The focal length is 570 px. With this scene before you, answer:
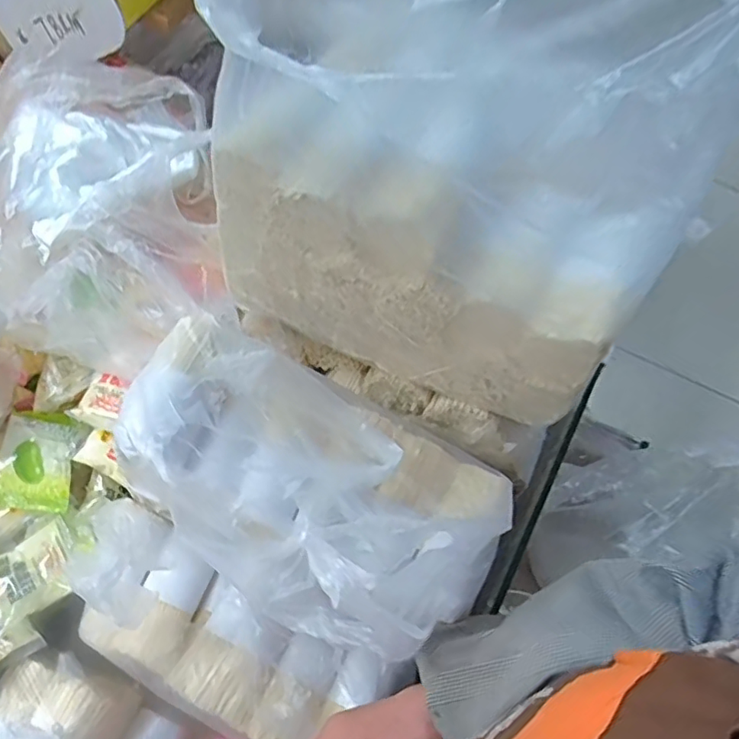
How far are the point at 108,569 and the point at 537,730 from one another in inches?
10.13

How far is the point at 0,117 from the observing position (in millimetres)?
545

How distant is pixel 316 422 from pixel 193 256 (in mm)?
210

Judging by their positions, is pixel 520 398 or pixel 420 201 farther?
pixel 520 398

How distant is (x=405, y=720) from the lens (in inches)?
14.01

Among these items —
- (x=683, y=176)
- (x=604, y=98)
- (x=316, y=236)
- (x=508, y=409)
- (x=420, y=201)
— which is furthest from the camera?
(x=508, y=409)

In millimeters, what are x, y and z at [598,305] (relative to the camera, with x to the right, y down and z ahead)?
(134, -33, 402)

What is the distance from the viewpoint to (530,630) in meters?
0.38

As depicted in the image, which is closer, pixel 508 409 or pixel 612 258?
pixel 612 258

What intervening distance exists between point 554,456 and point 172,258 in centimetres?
49.8

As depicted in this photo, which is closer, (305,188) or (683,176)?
(683,176)

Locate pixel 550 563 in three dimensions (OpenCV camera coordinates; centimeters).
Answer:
(32.1, 36.5, 108.5)

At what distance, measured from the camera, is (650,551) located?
3.118 feet

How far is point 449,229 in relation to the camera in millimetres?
395

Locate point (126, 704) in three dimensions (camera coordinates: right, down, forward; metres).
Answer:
(-0.230, 0.321, 0.465)

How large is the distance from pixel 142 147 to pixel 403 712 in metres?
0.58

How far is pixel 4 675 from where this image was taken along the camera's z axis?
1.405 ft

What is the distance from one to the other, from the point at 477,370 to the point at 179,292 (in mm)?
270

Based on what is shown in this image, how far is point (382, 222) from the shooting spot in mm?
405

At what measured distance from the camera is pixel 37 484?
0.48 m

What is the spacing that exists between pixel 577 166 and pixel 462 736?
324 mm

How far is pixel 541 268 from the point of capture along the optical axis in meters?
0.39

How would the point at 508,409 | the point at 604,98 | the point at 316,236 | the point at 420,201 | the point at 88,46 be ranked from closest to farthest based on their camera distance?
1. the point at 604,98
2. the point at 420,201
3. the point at 316,236
4. the point at 508,409
5. the point at 88,46
